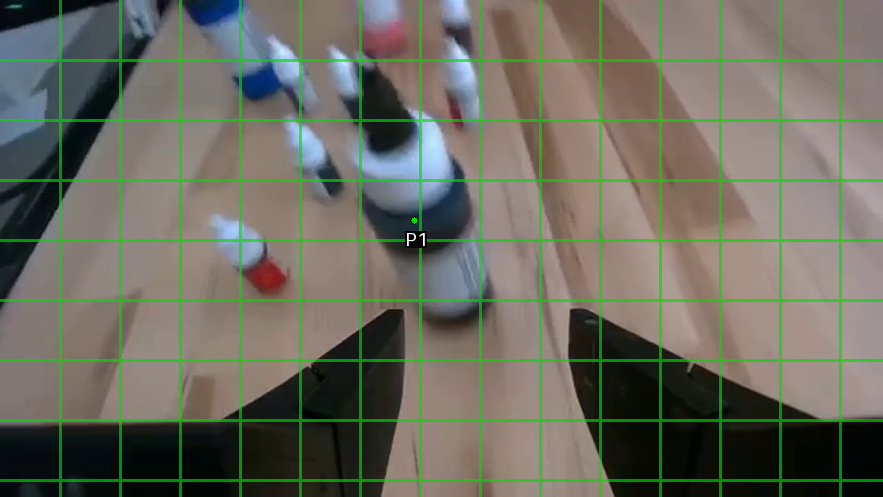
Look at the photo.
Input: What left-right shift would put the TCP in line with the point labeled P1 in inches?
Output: left 0.8 in
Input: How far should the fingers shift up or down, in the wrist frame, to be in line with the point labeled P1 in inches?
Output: up 0.7 in
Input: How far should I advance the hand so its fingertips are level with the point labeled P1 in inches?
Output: 1.2 in
